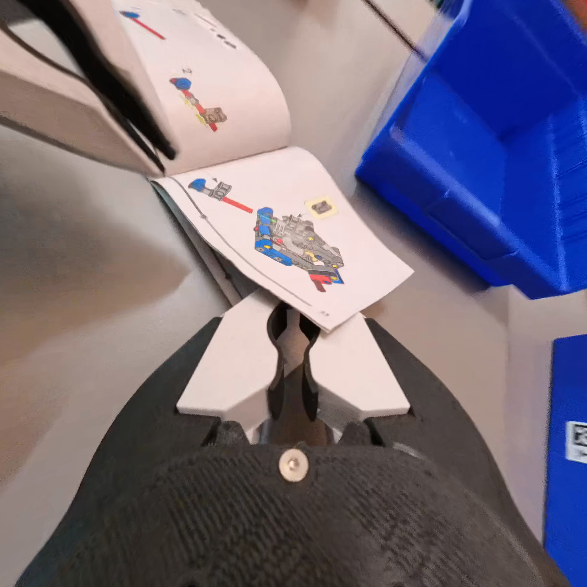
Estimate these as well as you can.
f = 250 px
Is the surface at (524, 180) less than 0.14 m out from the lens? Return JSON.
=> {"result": false}
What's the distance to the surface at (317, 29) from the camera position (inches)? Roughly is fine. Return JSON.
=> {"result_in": 10}
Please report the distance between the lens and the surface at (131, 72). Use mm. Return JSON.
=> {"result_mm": 67}
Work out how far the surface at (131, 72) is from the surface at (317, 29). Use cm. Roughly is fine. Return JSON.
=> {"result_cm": 28}
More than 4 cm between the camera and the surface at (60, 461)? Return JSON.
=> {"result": true}
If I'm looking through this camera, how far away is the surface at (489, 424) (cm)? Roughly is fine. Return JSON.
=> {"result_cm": 20}
